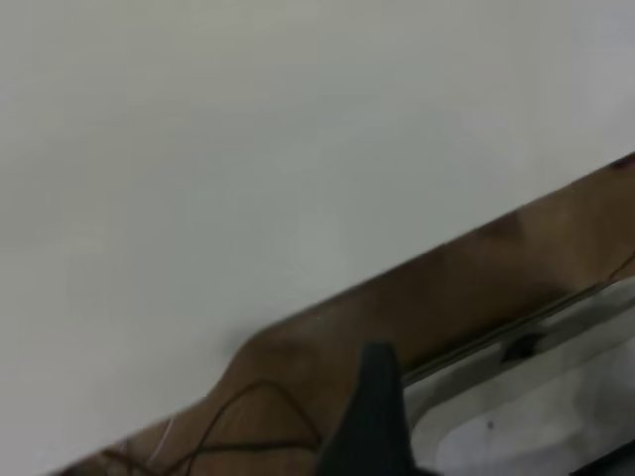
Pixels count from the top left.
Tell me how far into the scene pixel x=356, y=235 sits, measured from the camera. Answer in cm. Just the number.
40.8
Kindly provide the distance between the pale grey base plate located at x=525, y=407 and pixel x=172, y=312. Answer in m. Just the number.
0.642
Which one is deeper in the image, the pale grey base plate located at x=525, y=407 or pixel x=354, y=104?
pale grey base plate located at x=525, y=407
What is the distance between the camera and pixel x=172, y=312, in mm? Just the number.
388
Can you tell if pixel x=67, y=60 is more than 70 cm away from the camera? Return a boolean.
False
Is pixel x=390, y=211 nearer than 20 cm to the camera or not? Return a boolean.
False
